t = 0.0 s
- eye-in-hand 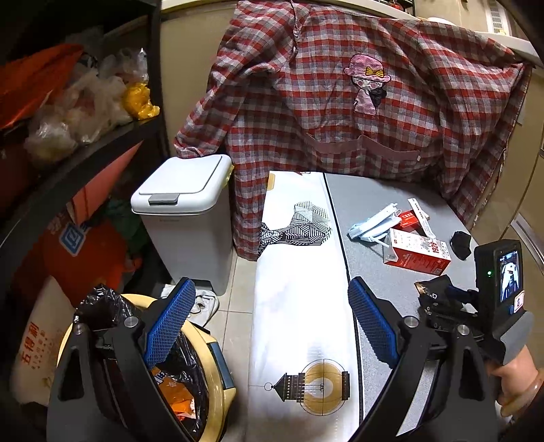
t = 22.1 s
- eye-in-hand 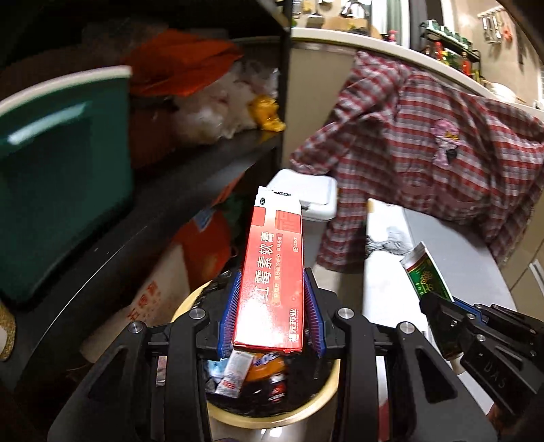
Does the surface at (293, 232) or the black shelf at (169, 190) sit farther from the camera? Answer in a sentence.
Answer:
The black shelf at (169, 190) is the farther one.
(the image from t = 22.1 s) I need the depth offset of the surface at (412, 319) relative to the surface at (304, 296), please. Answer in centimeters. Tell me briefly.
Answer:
About 16.5 centimeters further away.
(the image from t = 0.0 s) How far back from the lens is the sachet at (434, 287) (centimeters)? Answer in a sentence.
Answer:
It's 24.5 centimeters away.
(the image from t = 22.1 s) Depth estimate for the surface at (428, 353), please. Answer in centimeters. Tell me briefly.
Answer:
Somewhere near 4.7 centimeters.
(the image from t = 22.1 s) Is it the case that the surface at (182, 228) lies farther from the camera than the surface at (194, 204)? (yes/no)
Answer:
yes
